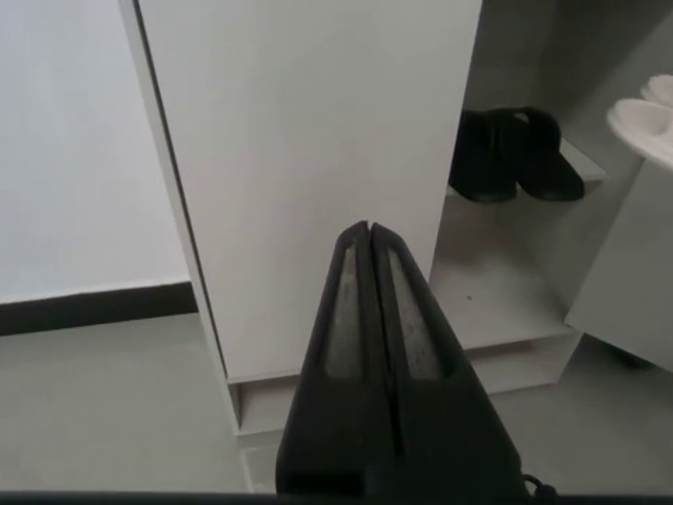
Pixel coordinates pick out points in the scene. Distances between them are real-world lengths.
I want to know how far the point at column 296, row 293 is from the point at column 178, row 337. 388 millimetres
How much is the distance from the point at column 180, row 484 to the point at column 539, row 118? 655 millimetres
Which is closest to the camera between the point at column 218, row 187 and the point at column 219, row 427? The point at column 218, row 187
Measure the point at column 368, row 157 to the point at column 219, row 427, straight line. 470 millimetres
